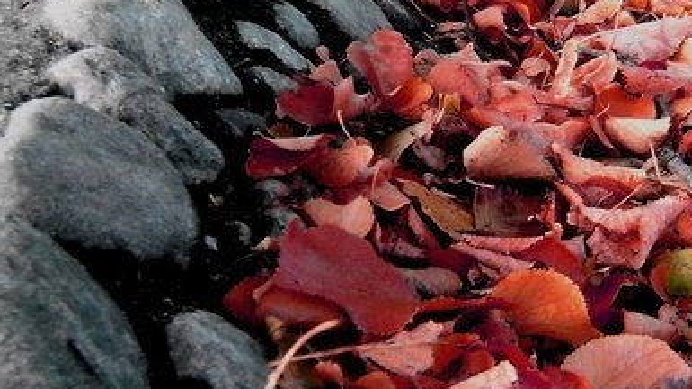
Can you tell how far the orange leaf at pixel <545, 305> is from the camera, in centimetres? 84.2 cm.
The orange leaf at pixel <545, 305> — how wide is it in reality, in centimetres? 4.3 cm.
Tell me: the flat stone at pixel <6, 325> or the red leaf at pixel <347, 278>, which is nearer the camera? The flat stone.
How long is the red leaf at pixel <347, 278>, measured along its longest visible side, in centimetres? 9.2 cm.
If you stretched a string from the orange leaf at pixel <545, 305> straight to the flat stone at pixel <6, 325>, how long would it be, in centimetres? 34.0 cm.
